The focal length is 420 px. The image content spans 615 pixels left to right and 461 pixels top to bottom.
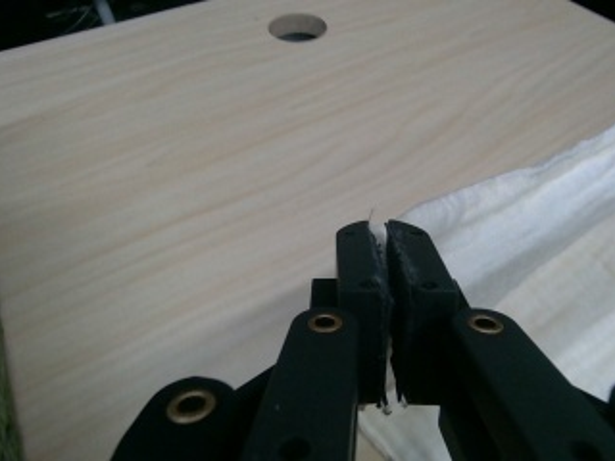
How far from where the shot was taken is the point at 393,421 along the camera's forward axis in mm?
167

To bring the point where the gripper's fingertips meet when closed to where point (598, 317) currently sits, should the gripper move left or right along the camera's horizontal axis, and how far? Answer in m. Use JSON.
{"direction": "right", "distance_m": 0.121}

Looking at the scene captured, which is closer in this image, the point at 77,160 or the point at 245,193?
the point at 245,193

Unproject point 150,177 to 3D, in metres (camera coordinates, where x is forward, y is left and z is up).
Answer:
(0.253, 0.091, 0.031)

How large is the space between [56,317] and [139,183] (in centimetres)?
8.5

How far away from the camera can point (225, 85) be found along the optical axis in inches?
12.04

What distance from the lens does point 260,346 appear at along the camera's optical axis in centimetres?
18.8

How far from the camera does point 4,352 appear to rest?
0.19 m

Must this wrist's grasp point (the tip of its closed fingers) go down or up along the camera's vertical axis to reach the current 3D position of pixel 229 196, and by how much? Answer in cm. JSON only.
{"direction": "up", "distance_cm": 2.7}

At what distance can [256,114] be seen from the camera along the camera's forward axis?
285 mm

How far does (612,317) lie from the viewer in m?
0.19

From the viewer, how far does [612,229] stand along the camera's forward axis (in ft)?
0.71

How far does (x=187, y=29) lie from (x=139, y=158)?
0.15 meters

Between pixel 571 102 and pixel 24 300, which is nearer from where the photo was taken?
pixel 24 300

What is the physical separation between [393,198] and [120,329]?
0.504 ft

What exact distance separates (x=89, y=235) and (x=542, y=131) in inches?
11.20

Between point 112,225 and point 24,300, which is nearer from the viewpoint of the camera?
point 24,300

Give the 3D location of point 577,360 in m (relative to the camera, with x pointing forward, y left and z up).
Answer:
(0.177, -0.121, -0.058)

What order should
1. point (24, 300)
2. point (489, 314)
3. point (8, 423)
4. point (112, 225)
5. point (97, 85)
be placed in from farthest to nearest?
point (97, 85) → point (112, 225) → point (24, 300) → point (8, 423) → point (489, 314)

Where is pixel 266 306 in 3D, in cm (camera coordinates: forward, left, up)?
(20.0, 1.9, -3.6)

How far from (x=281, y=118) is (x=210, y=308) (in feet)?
0.47

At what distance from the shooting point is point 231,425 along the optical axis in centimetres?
5.7

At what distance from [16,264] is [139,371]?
0.305 ft

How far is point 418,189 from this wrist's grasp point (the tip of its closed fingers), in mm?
140

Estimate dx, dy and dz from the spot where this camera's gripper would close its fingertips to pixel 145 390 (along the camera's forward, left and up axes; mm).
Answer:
(68, 87, -60)

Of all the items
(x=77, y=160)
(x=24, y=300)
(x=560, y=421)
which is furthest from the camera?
(x=77, y=160)

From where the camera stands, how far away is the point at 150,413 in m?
0.06
